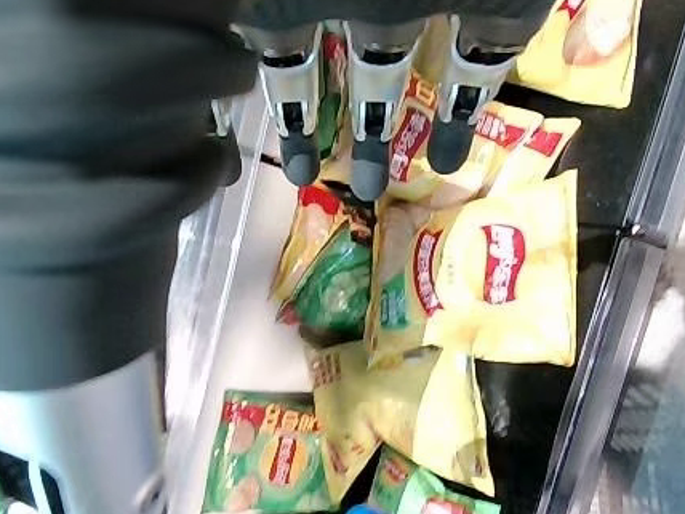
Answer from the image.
Relative to the camera, the surface at [669, 157] sits at a depth of 512 mm.
In camera coordinates, the surface at [349, 239] has a depth of 564 mm.
Looking through the camera, the surface at [677, 192] is about 514 mm away.
The range from the camera to the surface at [442, 295] is 477 mm.
